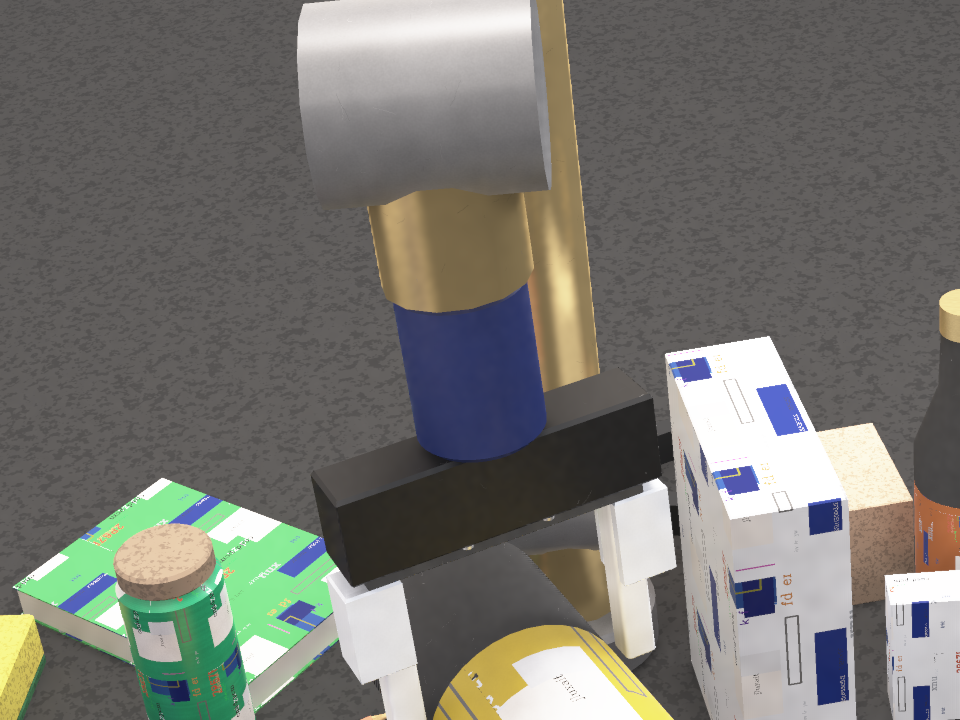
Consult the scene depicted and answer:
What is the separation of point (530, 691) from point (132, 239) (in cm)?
111.0

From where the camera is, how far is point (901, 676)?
47.71 inches

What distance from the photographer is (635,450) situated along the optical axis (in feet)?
2.730

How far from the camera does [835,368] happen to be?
155.8 centimetres

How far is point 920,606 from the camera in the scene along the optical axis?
1.186m

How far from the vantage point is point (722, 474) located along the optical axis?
3.544 feet

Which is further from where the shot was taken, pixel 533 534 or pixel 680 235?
pixel 680 235

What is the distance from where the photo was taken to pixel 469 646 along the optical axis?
2.835ft

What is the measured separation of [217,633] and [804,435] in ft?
1.158

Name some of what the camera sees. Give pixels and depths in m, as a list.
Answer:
- box (760, 539): 1.057 m

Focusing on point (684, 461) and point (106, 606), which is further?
point (106, 606)

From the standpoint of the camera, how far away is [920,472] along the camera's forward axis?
1215 mm

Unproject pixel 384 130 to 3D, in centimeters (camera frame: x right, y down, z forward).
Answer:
(-3.2, -7.7, 72.1)

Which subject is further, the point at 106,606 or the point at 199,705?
the point at 106,606

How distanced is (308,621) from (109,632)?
12.9 centimetres

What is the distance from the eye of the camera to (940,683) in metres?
1.214

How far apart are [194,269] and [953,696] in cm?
81.9

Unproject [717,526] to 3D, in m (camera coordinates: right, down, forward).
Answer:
(0.120, 0.084, 1.095)
